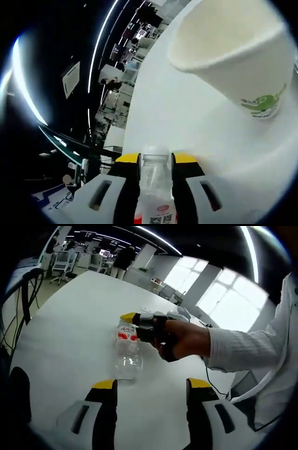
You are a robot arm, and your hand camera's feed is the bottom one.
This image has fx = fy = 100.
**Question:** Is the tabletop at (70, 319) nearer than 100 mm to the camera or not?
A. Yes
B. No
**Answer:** B

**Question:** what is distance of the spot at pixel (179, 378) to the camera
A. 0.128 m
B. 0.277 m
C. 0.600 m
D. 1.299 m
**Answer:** B

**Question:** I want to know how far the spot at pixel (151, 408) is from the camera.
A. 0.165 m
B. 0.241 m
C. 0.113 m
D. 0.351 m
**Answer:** A

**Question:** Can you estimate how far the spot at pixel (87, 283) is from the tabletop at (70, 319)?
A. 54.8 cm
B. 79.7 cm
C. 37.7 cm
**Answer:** C

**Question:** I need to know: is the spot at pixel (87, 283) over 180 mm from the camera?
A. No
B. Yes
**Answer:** B

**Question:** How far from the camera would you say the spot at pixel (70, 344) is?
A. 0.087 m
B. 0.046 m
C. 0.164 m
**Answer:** C

